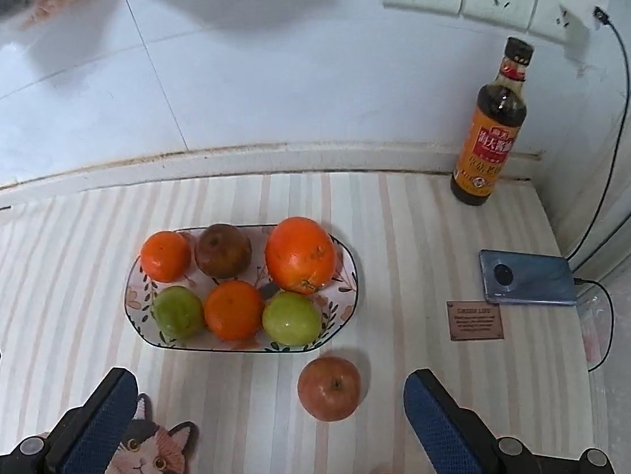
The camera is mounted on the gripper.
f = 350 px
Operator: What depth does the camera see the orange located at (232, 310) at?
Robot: roughly 35.1 centimeters
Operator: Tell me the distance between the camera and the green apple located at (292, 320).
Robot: roughly 33.8 centimeters
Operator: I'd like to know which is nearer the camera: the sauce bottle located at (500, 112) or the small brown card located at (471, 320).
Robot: the sauce bottle
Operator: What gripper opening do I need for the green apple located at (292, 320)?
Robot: roughly 5.8 centimeters
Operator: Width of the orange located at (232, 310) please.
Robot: roughly 6.1 centimeters
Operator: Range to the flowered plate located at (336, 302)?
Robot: roughly 38.5 centimeters
